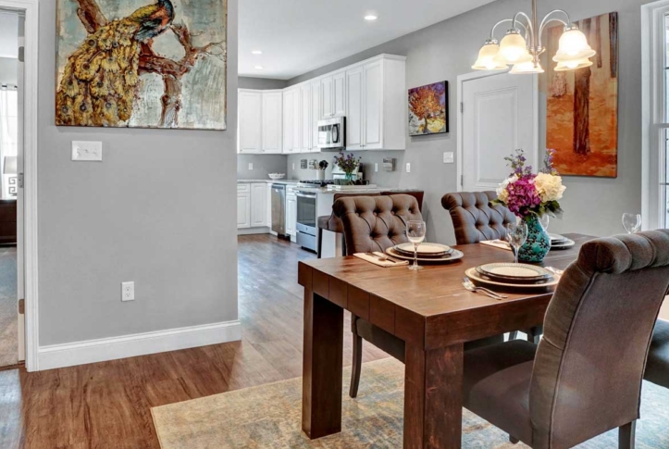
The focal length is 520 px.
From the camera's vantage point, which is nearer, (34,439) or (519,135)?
(34,439)

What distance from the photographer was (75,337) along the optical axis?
303cm

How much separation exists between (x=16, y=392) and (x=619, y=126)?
387cm

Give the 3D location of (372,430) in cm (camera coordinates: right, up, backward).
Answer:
(16, -85, -228)

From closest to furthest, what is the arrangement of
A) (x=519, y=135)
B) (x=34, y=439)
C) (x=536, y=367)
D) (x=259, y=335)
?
(x=536, y=367)
(x=34, y=439)
(x=259, y=335)
(x=519, y=135)

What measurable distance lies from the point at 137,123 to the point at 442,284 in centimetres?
210

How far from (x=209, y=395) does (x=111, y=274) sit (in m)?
0.97

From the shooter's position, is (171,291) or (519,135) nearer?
(171,291)

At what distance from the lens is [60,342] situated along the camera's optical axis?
3.00 meters

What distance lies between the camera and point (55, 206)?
2892 millimetres

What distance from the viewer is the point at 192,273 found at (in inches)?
129

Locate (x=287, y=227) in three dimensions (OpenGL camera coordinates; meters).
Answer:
(-0.66, -0.02, -7.43)

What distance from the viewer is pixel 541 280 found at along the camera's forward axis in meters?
1.72

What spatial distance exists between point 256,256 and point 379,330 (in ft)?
13.7

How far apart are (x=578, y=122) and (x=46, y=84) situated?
11.4 feet

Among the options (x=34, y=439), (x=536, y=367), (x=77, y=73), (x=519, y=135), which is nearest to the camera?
(x=536, y=367)

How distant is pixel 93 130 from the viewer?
2933mm

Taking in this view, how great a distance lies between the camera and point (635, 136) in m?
3.36

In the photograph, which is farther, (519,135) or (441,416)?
(519,135)

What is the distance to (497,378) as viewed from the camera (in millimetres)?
1687

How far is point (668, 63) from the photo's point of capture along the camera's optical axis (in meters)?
3.22

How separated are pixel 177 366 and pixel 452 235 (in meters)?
3.00

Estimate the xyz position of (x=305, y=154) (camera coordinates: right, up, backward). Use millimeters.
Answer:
(-452, 1134, -8227)
